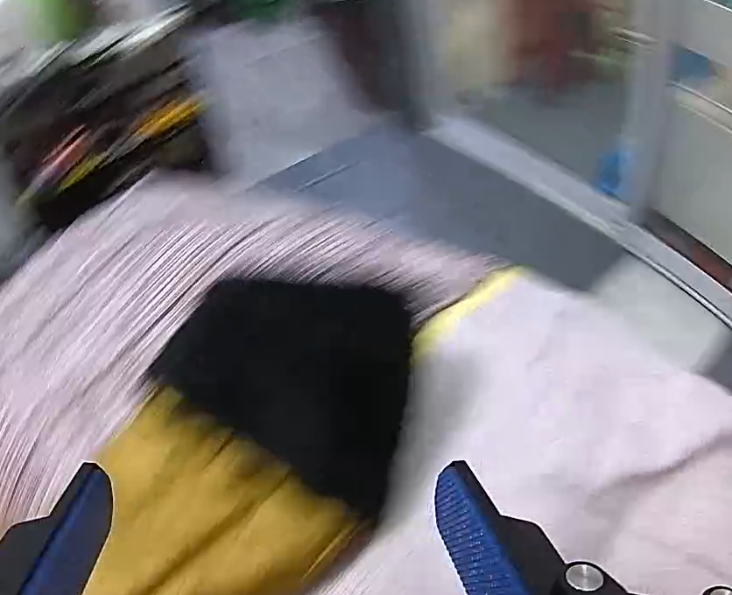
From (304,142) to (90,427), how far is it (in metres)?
1.778

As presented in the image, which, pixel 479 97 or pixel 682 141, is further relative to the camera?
pixel 479 97

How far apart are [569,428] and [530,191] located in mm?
1418

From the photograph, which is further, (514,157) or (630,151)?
(514,157)

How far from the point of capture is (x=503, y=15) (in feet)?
5.731

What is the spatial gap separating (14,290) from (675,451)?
1.755 feet

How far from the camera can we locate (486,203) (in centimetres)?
157.0

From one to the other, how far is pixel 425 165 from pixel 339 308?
1.561 meters

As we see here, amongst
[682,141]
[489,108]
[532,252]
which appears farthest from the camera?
[489,108]

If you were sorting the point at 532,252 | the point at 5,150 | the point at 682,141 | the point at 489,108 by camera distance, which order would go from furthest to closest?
the point at 489,108
the point at 532,252
the point at 682,141
the point at 5,150

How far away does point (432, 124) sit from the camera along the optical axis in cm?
186.1

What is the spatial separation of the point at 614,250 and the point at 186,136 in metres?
1.143

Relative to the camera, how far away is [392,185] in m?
1.683

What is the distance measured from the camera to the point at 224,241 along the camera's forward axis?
16.52 inches

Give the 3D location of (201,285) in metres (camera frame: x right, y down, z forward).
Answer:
(-0.122, -0.010, 0.388)

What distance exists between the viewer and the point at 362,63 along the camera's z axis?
1737 mm

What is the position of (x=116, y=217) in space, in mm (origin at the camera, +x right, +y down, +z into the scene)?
(-229, -78, 456)

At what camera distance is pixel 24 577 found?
64mm

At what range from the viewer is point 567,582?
2.91 inches

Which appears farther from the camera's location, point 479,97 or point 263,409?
point 479,97

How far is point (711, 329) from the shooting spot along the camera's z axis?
1.178 metres

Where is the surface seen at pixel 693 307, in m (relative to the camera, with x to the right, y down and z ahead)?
(0.870, 0.012, 1.228)

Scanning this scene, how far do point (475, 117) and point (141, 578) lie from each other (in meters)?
1.900
